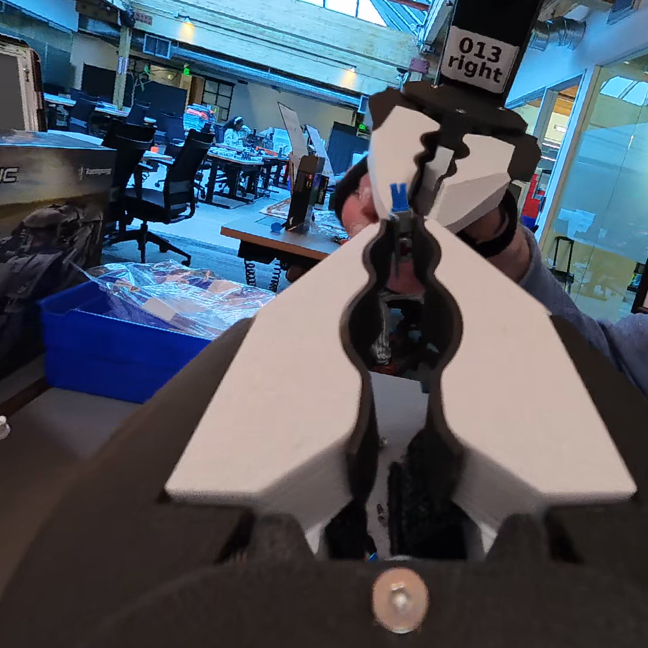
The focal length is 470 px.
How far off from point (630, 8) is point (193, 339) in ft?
14.195

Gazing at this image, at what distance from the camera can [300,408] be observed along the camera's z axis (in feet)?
0.258

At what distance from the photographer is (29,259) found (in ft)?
1.888

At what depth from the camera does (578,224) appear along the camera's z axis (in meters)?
3.653

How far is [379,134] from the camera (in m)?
0.191

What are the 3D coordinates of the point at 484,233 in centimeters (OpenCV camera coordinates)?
(10.2, -5.6, 27.6)

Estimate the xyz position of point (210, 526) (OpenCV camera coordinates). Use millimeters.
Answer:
(-13, 25, 66)

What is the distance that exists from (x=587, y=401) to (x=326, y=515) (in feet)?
0.148

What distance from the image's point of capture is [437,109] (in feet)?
0.736

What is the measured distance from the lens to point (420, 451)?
392mm

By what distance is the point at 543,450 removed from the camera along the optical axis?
0.066 meters

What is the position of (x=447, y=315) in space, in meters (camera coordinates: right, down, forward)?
(0.027, -0.002, 0.095)

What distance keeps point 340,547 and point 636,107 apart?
13.033 ft

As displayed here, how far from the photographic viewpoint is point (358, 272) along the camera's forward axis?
0.352 ft

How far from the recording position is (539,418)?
70 millimetres
